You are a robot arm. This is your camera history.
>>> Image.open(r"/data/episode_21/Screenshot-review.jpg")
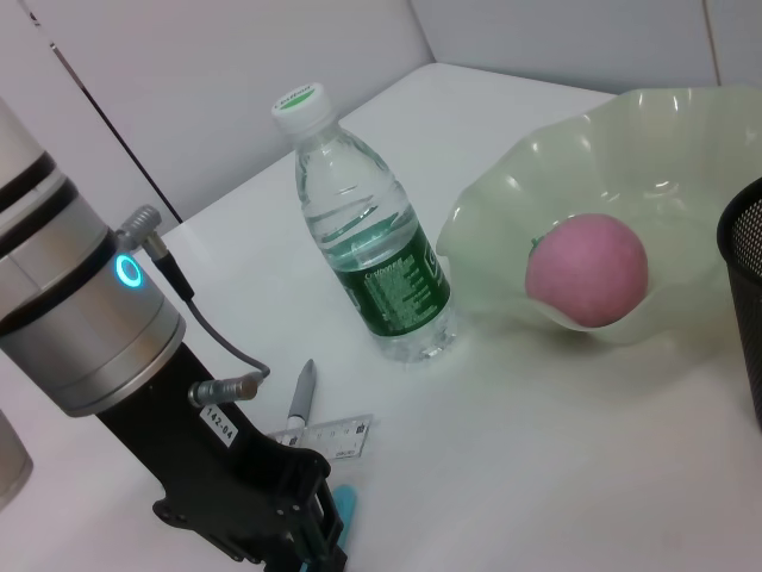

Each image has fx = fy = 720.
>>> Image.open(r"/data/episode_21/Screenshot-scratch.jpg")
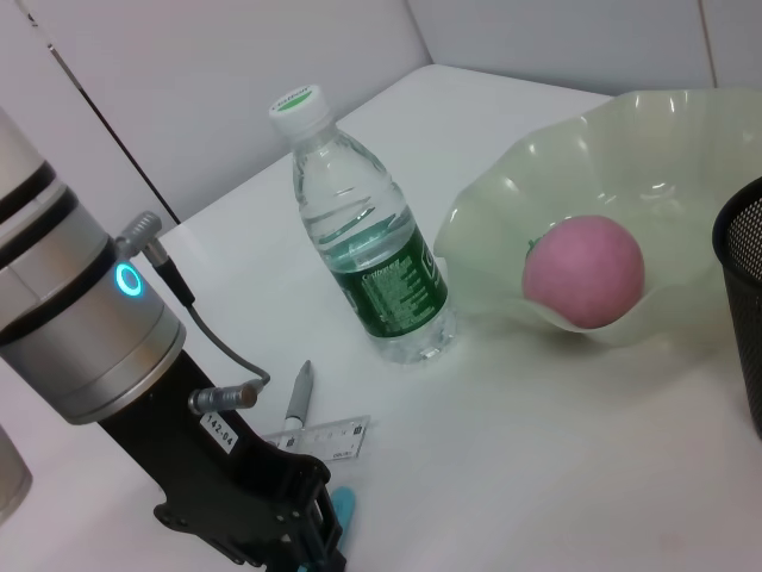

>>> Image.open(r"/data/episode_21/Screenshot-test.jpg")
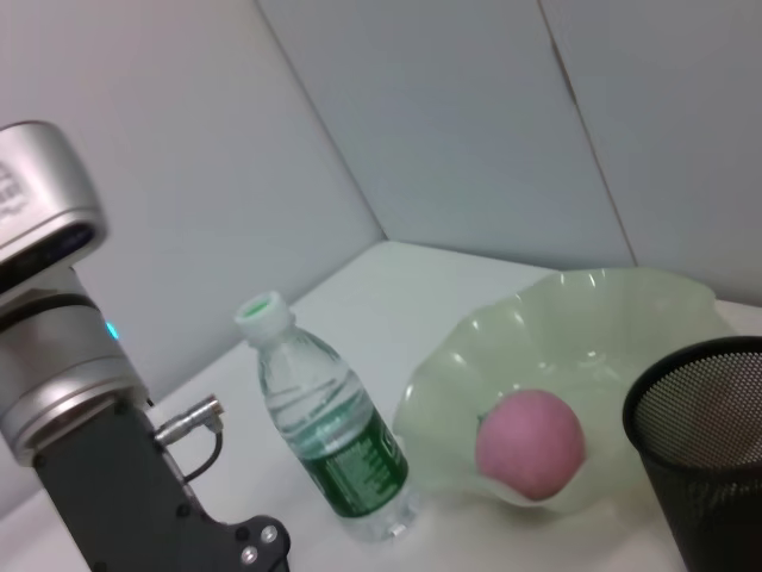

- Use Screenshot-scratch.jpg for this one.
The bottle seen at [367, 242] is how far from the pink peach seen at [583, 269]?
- 118 mm
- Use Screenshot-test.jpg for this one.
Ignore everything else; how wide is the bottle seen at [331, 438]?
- 58 mm
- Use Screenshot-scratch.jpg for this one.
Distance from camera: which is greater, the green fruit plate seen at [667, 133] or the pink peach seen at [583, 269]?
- the green fruit plate
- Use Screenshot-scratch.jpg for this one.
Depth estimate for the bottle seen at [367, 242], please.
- 404 mm
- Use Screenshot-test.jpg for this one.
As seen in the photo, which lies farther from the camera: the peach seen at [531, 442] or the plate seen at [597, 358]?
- the plate
